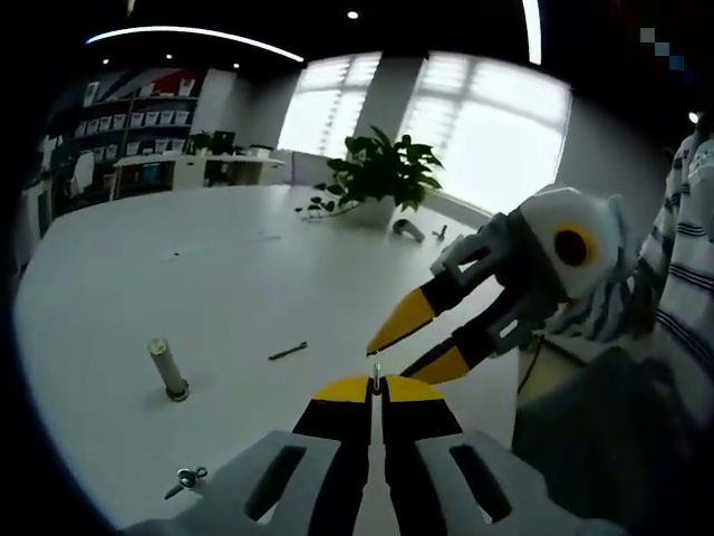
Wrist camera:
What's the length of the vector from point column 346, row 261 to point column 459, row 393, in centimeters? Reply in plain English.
I get 35 cm.
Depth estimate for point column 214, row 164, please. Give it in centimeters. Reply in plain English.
It's 284 cm away.
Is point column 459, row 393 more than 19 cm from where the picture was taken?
yes
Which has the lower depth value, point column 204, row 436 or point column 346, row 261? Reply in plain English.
Point column 204, row 436 is closest.
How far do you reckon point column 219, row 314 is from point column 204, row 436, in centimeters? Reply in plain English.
Around 17 cm.
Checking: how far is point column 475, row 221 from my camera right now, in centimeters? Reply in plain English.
Roughly 215 cm.
